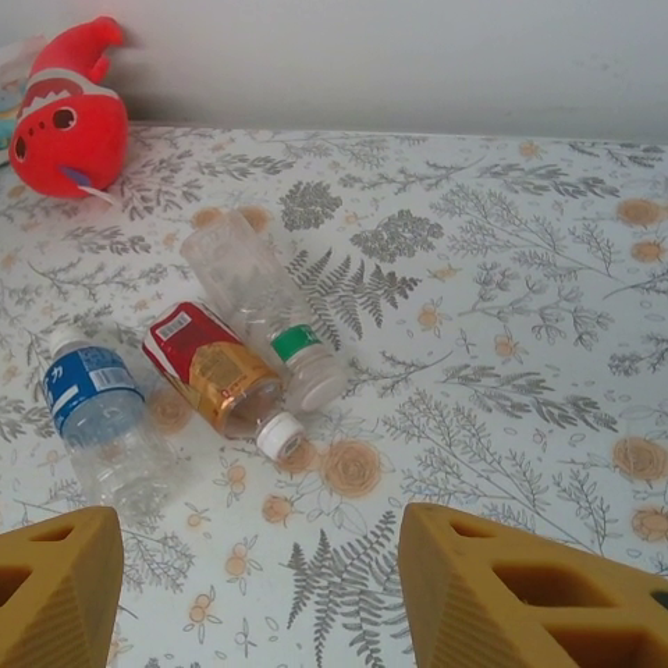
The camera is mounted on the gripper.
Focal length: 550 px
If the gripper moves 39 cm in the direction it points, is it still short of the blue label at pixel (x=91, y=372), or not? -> No
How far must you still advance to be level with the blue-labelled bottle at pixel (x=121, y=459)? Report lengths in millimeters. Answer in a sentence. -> Moving straight along its axis, the tool tip reaches the level of the blue-labelled bottle at pixel (x=121, y=459) after 237 mm.
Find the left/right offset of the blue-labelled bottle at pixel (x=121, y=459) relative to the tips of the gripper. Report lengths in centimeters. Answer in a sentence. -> The left-right offset of the blue-labelled bottle at pixel (x=121, y=459) with respect to the end effector is 9.6 cm to the left.
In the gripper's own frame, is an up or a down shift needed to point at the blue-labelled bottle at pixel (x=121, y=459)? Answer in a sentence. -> In the gripper's frame, the vertical direction toward the blue-labelled bottle at pixel (x=121, y=459) is down.
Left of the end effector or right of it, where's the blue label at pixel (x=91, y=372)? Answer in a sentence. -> Relative to my fingers, the blue label at pixel (x=91, y=372) is on my left.
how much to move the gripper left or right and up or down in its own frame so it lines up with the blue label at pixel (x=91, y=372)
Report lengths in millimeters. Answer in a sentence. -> To line the gripper up with the blue label at pixel (x=91, y=372) in its own frame, it should move 118 mm to the left and 123 mm down.
